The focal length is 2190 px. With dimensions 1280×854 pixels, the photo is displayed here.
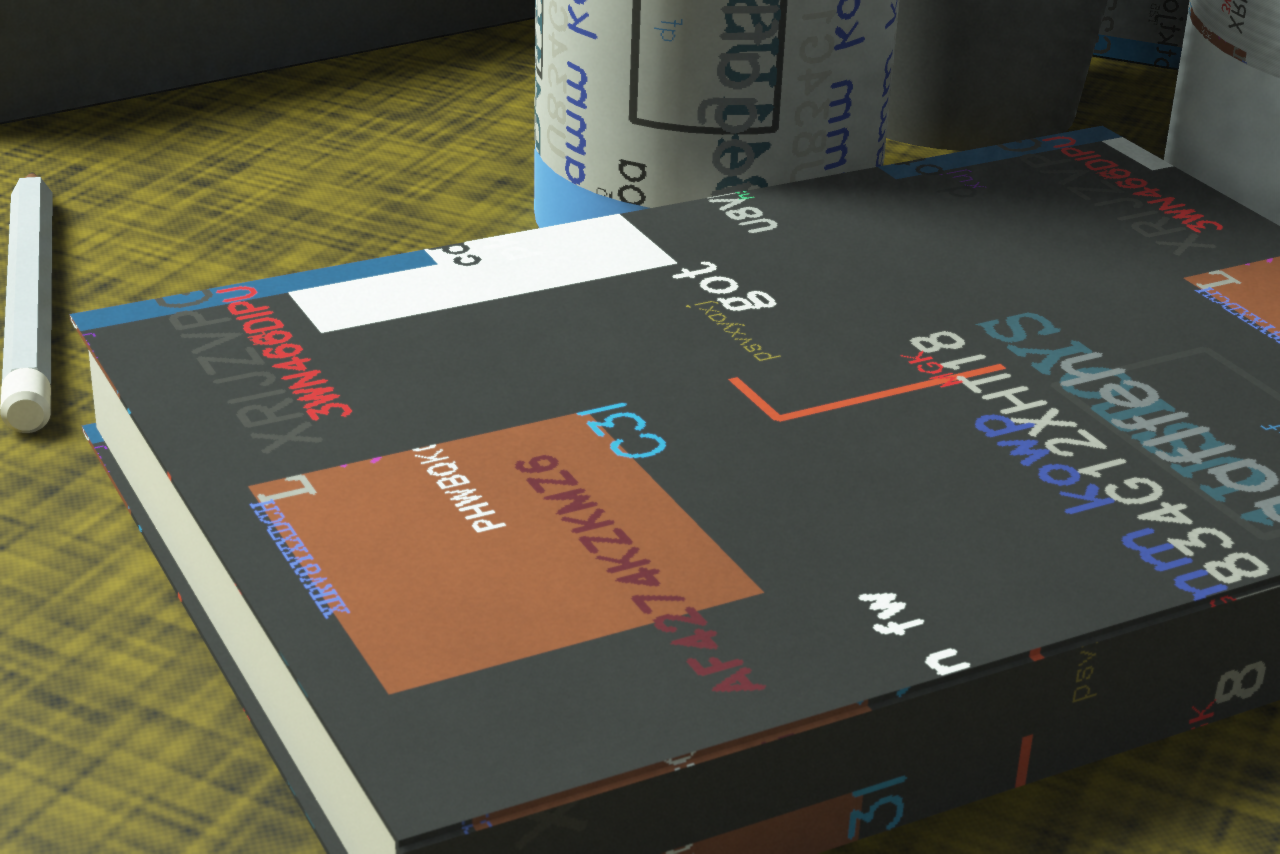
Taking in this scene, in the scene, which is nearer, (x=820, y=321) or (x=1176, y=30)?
(x=820, y=321)

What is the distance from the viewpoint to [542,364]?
0.329m

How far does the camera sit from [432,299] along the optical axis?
0.346m

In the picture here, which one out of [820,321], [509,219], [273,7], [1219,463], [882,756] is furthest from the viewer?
[273,7]

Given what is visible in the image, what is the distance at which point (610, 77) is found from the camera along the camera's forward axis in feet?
1.267

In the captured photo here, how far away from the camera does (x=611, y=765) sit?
0.247m

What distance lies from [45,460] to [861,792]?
0.481 ft

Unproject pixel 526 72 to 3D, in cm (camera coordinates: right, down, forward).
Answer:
(-2.6, -8.0, 49.3)

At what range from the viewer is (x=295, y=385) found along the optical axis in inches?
12.62

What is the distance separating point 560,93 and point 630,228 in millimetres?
39

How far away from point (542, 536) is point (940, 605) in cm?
5.3

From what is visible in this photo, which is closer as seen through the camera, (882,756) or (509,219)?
(882,756)

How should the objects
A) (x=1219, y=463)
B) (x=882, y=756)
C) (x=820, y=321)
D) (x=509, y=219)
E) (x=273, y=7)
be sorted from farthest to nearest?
(x=273, y=7), (x=509, y=219), (x=820, y=321), (x=1219, y=463), (x=882, y=756)

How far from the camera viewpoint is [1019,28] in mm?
445

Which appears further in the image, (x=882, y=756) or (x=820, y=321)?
(x=820, y=321)

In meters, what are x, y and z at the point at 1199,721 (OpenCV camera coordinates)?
(0.074, 0.039, 0.290)

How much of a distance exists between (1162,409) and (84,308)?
0.613ft

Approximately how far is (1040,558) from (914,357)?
0.185 feet

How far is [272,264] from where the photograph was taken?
40.3cm

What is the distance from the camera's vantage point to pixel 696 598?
10.87 inches

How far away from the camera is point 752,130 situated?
1.264 ft

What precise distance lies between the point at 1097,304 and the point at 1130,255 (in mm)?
21

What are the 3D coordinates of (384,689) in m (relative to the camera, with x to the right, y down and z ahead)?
(-0.030, 0.031, 0.258)
